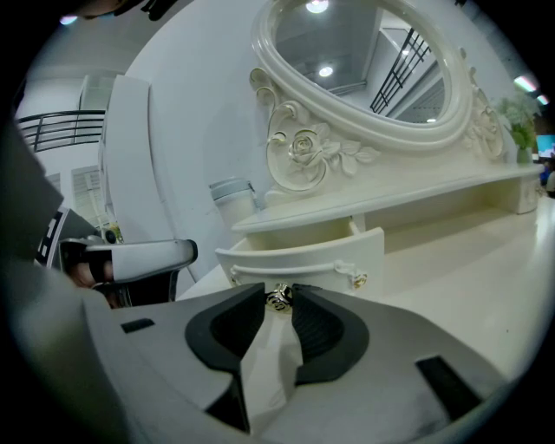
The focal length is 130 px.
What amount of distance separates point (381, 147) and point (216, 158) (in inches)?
17.13

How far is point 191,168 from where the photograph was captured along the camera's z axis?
42.3 centimetres

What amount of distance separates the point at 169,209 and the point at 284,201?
2.053 ft

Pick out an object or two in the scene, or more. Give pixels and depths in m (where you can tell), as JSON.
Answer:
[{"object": "drawer", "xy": [303, 256]}, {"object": "oval mirror", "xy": [363, 60]}, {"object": "pale blue-grey tumbler", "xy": [231, 195], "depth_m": 0.258}, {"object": "rose", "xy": [304, 147], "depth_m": 0.215}, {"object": "small gilt fitting", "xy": [356, 277]}, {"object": "small metal knob", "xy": [278, 298]}]

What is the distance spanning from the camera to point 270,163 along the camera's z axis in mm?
262

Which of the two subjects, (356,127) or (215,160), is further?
(215,160)

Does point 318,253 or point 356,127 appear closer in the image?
point 318,253

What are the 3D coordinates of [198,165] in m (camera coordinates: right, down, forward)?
(-0.286, -0.198, 0.407)

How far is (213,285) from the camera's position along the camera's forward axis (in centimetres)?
21.9

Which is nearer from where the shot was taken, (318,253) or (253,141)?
(318,253)

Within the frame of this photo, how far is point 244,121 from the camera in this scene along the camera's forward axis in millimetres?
311

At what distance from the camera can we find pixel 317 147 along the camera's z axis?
0.212 m

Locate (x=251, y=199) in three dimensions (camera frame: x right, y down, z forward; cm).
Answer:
(-6.1, -4.8, 29.1)

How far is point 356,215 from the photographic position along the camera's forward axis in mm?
134

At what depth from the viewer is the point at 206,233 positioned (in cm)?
48.5

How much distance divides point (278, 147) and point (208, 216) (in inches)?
14.11

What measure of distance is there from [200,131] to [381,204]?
53.7 centimetres

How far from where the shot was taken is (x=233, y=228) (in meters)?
0.193
